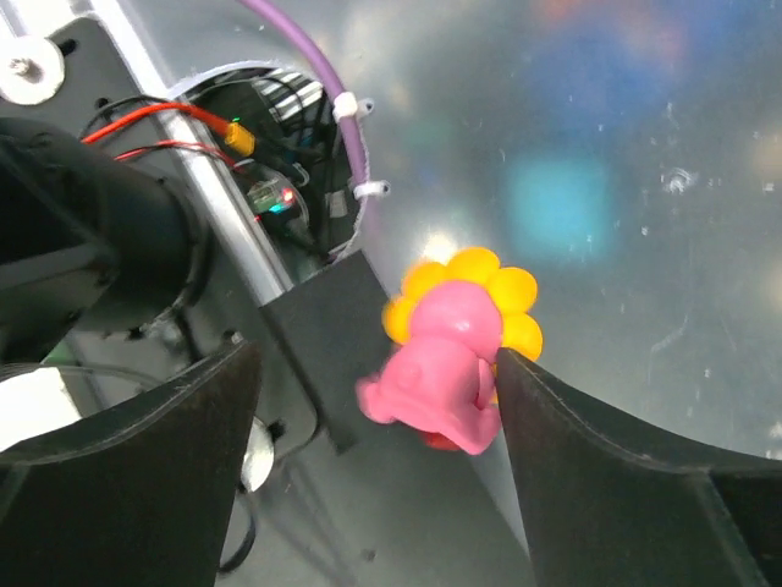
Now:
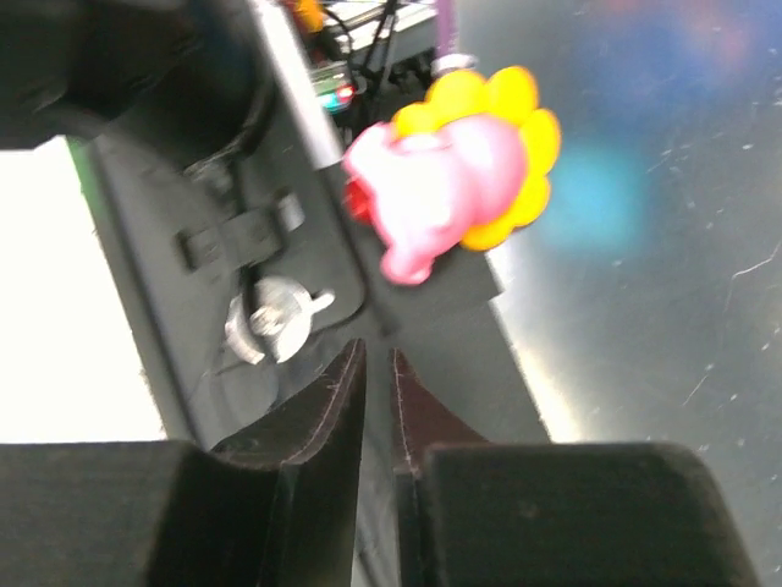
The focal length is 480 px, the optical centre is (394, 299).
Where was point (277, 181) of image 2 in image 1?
[224, 323]
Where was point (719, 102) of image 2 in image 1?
[614, 192]
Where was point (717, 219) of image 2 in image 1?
[630, 300]
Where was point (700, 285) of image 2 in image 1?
[624, 363]
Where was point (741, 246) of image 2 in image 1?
[654, 322]
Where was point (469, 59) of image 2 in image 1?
[382, 184]
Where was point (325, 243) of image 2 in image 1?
[275, 377]
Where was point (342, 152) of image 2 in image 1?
[280, 285]
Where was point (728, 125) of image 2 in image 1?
[626, 212]
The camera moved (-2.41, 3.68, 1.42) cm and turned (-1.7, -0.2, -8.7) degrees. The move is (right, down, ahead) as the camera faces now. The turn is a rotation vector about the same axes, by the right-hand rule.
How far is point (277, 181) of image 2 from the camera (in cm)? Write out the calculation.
In image 1: (224, 323)
Lens distortion: small
Corrected for the turn = (224, 323) rotated by (1.7, 0.2, 8.7) degrees = (225, 283)
Disparity in y = 283 - 181 = 102 px
Pixels from centre = 283 - 299 = -16 px
Depth = (focal length · move down - pixels from centre · move ahead) / disparity = (480 · 3.68 - (-16) · 1.42) / 102 = (1766.4 - (-22.72)) / 102 = 1789.12 / 102 = 17.5 cm
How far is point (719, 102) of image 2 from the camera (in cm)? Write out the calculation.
In image 1: (614, 192)
Lens distortion: small
Corrected for the turn = (614, 192) rotated by (1.7, 0.2, 8.7) degrees = (632, 212)
Disparity in y = 212 - 102 = 110 px
Pixels from centre = 212 - 299 = -87 px
Depth = (focal length · move down - pixels from centre · move ahead) / disparity = (480 · 3.68 - (-87) · 1.42) / 110 = (1766.4 - (-123.54)) / 110 = 1889.94 / 110 = 17.2 cm
